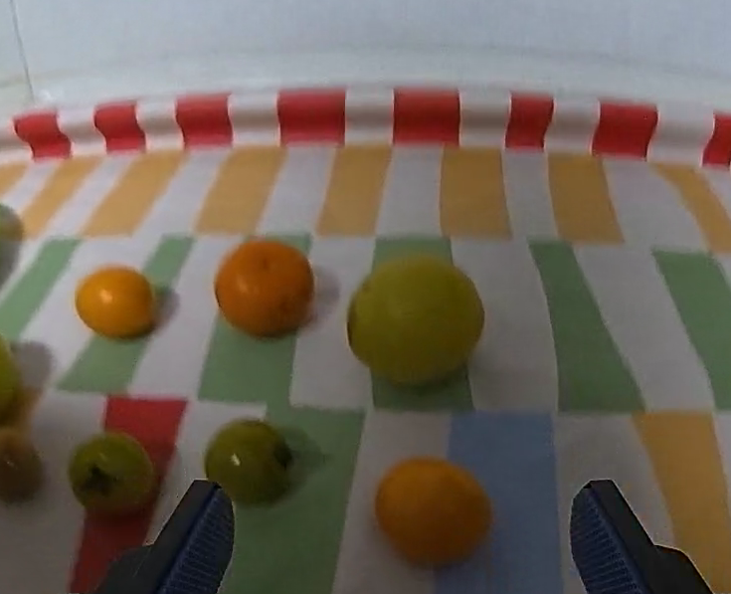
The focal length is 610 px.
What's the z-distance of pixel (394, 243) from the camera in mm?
About 313 millimetres.

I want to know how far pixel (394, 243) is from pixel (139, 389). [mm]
About 146 millimetres.

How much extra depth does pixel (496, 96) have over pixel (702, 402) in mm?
About 153 millimetres.

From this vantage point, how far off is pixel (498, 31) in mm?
About 370 millimetres.

